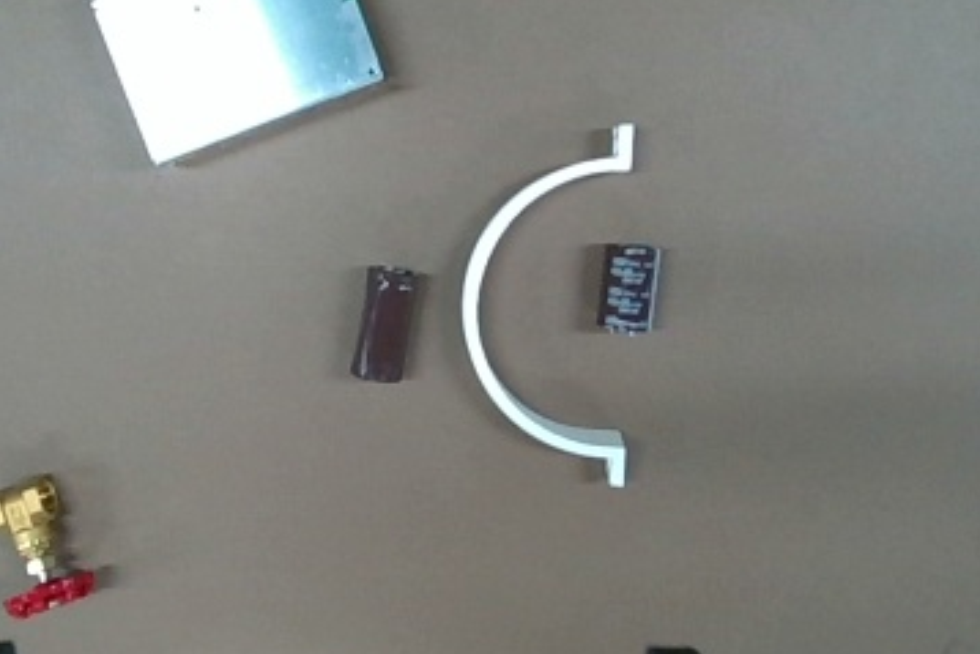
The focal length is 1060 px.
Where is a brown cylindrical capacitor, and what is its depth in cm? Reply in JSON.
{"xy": [392, 291], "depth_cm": 58.4}
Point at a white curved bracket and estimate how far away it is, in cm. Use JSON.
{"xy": [603, 444], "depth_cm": 59.1}
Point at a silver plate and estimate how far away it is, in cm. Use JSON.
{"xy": [234, 31], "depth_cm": 55.0}
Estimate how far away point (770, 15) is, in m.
0.58
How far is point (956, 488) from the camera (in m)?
0.61
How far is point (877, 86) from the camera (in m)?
0.58
